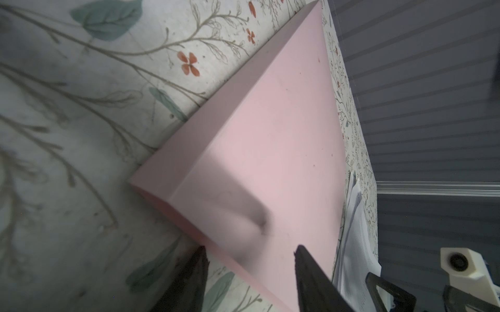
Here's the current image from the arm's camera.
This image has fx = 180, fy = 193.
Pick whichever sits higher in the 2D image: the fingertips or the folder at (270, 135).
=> the folder at (270, 135)
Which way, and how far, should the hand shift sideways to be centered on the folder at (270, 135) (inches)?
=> right by 0.6
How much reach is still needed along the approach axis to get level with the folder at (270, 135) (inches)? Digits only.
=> 2.2
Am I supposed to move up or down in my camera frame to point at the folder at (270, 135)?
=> up
